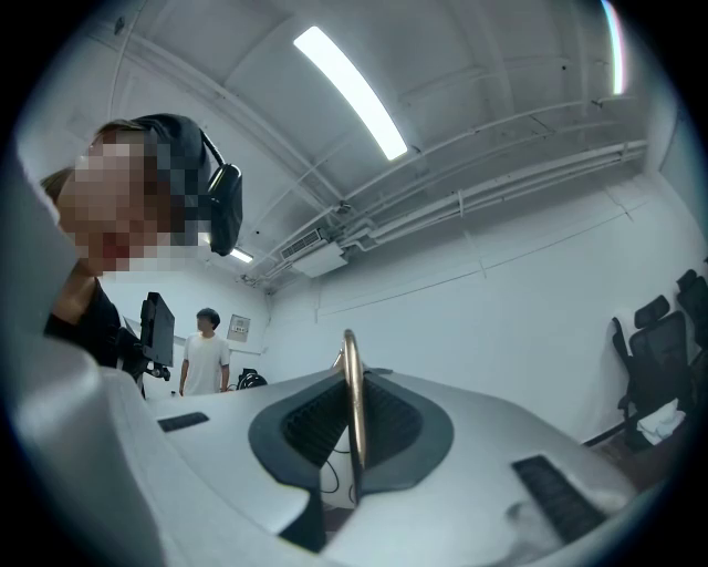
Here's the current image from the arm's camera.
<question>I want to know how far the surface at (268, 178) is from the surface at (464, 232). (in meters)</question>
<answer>2.61 m.</answer>
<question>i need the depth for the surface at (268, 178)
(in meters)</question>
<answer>1.85 m.</answer>
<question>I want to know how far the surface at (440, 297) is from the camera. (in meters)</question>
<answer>1.75 m.</answer>
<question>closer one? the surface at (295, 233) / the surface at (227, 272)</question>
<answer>The surface at (295, 233).</answer>
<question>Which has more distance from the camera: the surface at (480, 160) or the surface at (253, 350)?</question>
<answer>The surface at (253, 350).</answer>
